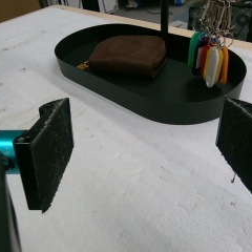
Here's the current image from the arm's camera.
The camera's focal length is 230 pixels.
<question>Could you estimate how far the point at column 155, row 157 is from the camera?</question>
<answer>About 0.219 metres from the camera.</answer>
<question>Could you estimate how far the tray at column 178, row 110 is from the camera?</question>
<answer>About 0.234 metres from the camera.</answer>
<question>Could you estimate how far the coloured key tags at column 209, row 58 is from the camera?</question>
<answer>About 0.259 metres from the camera.</answer>
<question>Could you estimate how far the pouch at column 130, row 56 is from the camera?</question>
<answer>About 0.318 metres from the camera.</answer>
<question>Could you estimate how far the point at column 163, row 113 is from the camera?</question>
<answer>About 0.243 metres from the camera.</answer>
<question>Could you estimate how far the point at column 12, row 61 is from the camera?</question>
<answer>About 0.414 metres from the camera.</answer>
